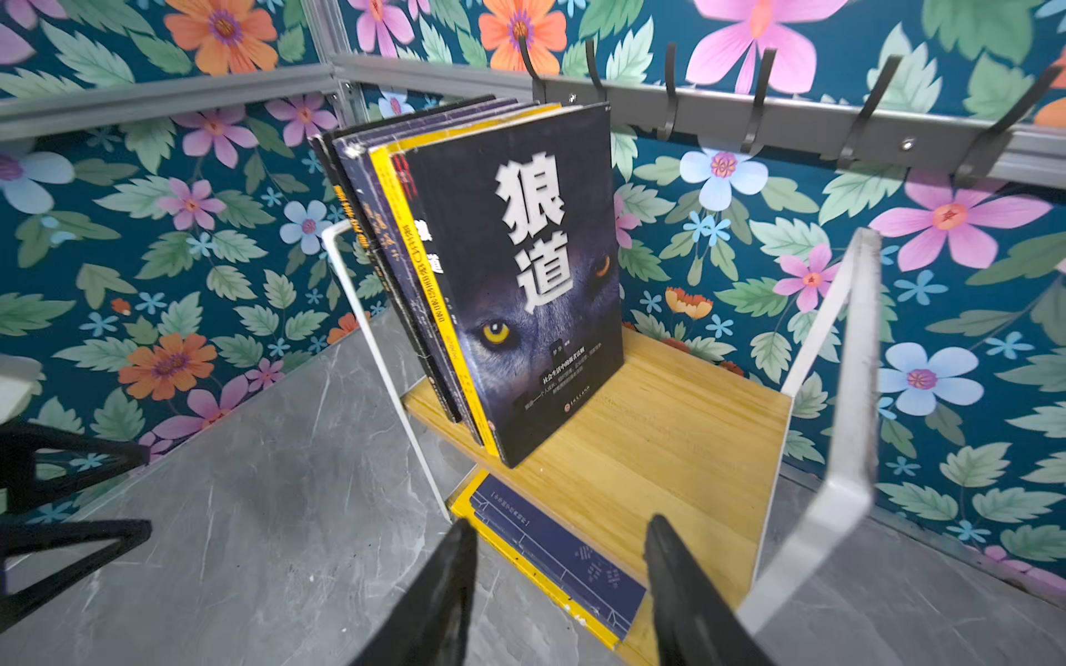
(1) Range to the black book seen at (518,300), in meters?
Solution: About 0.249 meters.
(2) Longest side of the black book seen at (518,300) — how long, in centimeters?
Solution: I make the black book seen at (518,300) about 21.3 centimeters.
